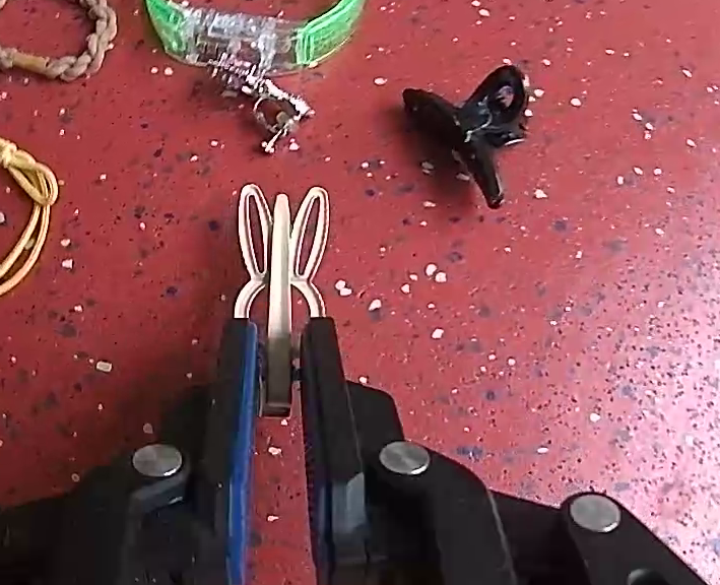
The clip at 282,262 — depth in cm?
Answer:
13.7 cm
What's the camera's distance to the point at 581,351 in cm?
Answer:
15.6 cm
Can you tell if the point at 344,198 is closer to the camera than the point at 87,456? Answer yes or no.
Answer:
no
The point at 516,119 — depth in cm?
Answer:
15.7 cm
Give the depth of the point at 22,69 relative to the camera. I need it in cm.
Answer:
17.3 cm
